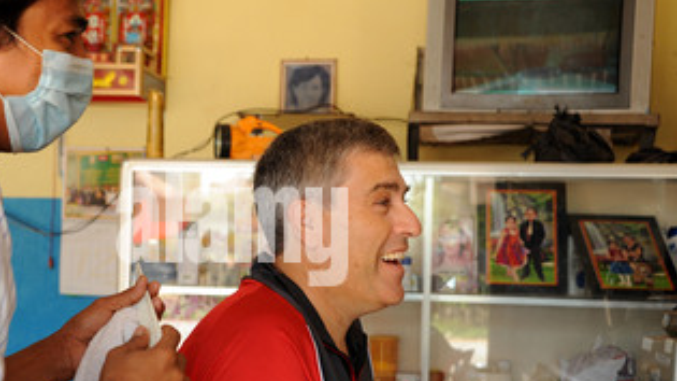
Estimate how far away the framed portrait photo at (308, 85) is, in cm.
360.0
